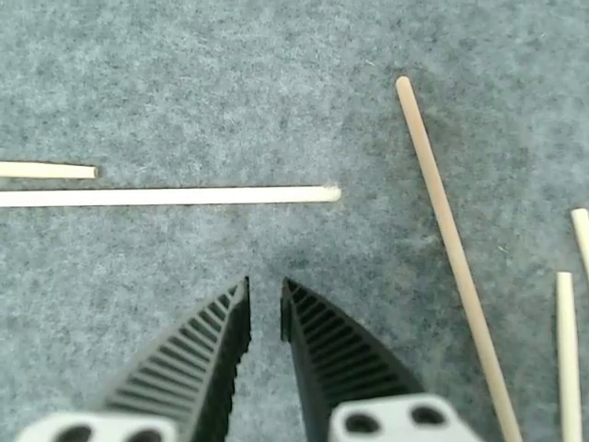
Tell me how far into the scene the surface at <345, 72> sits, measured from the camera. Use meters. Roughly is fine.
Estimated at 0.19 m.
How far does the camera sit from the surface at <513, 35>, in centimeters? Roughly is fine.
It's about 19 cm away.
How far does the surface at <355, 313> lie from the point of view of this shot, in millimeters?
About 179 mm from the camera.
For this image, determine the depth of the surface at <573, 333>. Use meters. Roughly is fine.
Depth: 0.17 m.
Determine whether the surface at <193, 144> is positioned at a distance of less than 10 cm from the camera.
no
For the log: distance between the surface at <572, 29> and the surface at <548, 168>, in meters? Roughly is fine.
0.07 m
